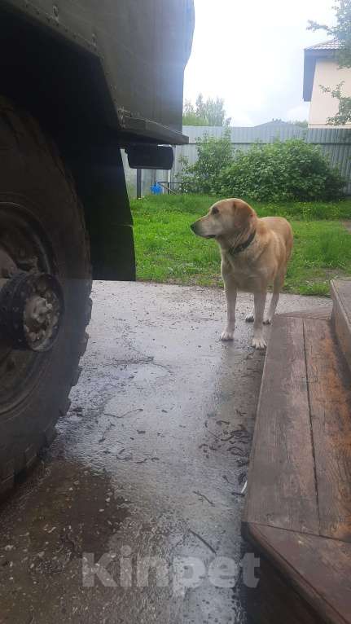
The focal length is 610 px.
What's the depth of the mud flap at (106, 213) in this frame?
2.51 m
